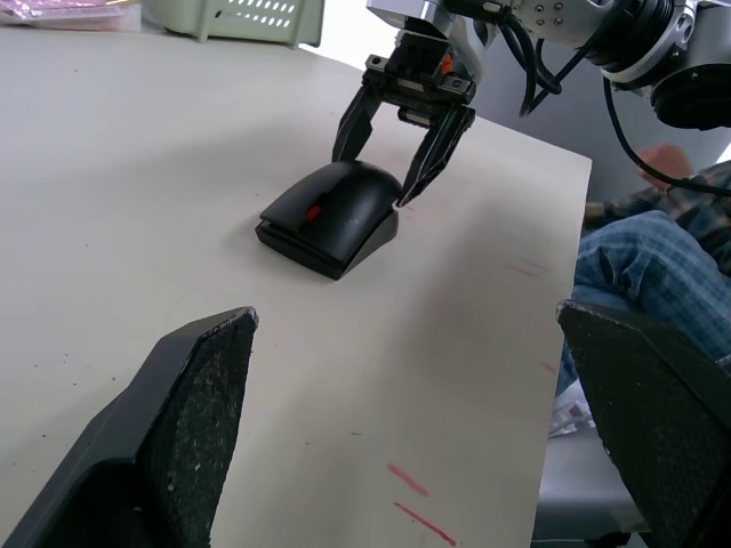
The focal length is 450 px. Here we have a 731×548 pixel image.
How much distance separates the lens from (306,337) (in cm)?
19.9

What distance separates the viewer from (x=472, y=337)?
233 millimetres

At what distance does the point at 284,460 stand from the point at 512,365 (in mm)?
125

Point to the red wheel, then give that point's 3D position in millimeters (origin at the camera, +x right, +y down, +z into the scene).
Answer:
(312,211), at (-29, -35, 246)

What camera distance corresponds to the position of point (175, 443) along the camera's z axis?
0.062 metres

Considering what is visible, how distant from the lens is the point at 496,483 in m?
0.163

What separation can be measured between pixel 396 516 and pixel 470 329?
0.116m

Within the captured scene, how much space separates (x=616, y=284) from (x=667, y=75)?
1.868 ft

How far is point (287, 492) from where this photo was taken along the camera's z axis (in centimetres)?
13.9

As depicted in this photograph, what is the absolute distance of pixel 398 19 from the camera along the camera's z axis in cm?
24.7

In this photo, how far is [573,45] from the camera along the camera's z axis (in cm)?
30.2

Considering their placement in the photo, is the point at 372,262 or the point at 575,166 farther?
the point at 575,166

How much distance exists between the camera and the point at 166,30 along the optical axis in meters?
0.614

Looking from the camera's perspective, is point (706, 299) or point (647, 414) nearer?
point (647, 414)

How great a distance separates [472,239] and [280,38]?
0.586 metres

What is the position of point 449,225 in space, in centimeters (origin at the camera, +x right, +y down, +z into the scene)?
(6.4, -3.9, 34.1)

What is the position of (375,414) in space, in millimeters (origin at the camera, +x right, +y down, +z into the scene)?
(4, 53, 174)
